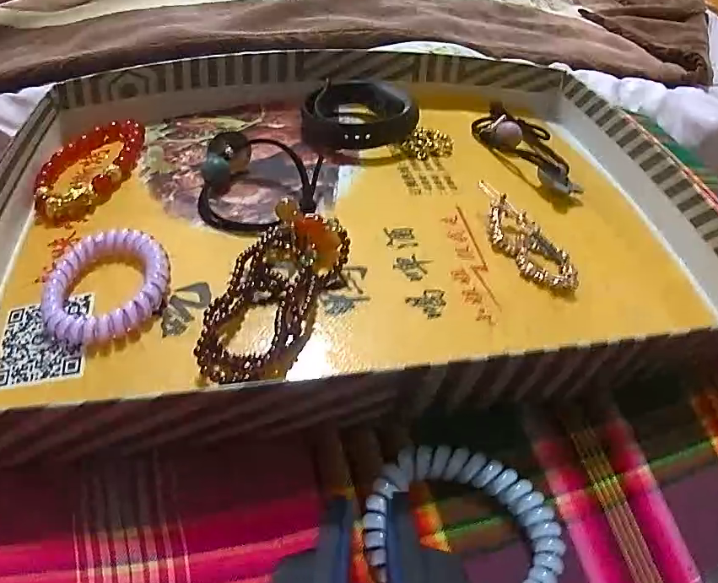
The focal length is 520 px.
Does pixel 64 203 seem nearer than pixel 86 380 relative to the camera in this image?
No

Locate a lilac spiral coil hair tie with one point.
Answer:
(104,285)

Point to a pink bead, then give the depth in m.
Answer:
(514, 132), 0.271 m

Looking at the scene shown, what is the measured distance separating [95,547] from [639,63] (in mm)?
955

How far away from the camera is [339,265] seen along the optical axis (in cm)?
18.5

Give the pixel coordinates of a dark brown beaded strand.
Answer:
(264,304)

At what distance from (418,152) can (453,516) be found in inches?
7.27

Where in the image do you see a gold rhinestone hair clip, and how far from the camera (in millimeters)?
[530, 250], 210 millimeters

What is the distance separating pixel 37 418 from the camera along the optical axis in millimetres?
108

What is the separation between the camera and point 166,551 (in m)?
0.117

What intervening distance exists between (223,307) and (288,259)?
34 millimetres

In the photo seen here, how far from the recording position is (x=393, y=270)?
0.637 ft

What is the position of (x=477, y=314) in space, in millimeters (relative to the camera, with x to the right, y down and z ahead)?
(43, 8, 183)

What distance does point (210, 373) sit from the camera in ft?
0.499

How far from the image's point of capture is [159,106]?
279mm

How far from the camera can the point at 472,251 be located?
0.207 metres

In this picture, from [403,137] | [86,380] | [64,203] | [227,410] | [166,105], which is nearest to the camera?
[227,410]

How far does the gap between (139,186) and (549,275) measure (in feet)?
0.608

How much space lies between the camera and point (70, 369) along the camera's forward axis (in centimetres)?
15.2

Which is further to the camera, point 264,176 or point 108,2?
point 108,2

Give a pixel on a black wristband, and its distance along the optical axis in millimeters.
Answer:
(358, 109), 290 millimeters

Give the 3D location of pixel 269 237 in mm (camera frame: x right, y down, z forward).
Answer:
(-33, -20, 189)
